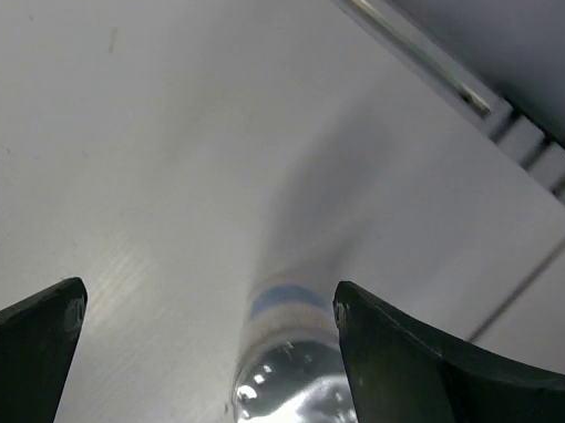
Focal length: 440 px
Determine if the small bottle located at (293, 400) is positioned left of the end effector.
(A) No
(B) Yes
A
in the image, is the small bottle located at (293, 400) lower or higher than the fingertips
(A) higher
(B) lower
B
